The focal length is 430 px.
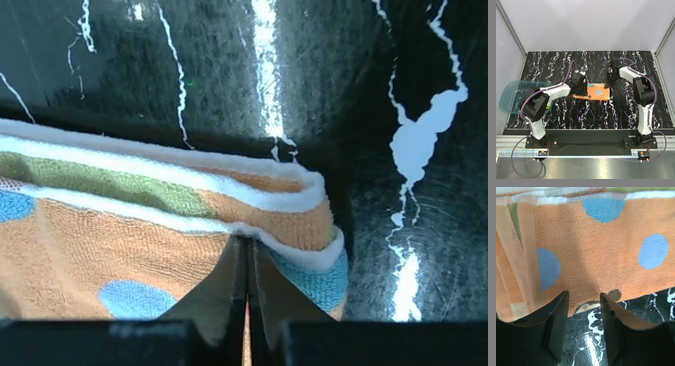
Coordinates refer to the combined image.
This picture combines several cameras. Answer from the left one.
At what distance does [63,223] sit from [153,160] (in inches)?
2.25

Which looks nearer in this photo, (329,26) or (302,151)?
(329,26)

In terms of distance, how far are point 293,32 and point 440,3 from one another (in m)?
0.033

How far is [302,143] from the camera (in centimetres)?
12.1

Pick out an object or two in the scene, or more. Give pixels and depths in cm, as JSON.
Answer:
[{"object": "towel", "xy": [117, 217], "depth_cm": 15.3}]

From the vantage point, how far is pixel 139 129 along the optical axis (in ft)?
0.470

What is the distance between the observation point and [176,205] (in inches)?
5.56

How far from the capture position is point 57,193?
0.515 feet

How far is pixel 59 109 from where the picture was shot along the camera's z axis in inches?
6.01

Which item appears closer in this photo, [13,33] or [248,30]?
[248,30]

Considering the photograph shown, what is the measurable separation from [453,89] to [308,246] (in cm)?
5.9

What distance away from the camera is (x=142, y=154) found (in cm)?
13.9

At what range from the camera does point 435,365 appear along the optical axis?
3.2 cm

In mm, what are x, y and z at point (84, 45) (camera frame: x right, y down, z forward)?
(-49, -42, 131)

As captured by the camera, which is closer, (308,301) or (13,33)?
(308,301)

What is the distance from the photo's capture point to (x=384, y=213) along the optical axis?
0.124 m

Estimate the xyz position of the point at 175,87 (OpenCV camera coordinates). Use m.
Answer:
(-0.020, -0.028, 0.127)

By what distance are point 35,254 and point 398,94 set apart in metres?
0.166
